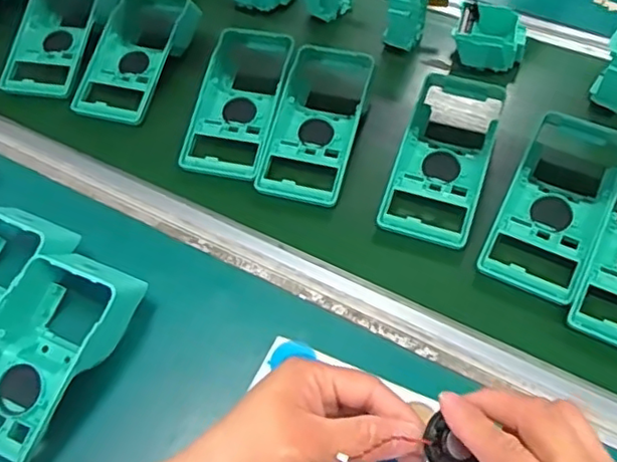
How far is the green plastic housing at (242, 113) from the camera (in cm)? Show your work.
Endpoints: (258, 30), (214, 175)
Real size ≈ 15.8 cm
Size in pixels = √((258 − 214)² + (175 − 30)²) = 152 px
Focal length ≈ 610 px
Distance = focal length × real size / size in pixels = 610 × 15.8 / 152 = 63.4 cm
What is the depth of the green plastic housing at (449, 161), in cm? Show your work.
Endpoints: (464, 78), (419, 239)
Real size ≈ 15.8 cm
Size in pixels = √((464 − 419)² + (239 − 78)²) = 167 px
Distance = focal length × real size / size in pixels = 610 × 15.8 / 167 = 57.7 cm
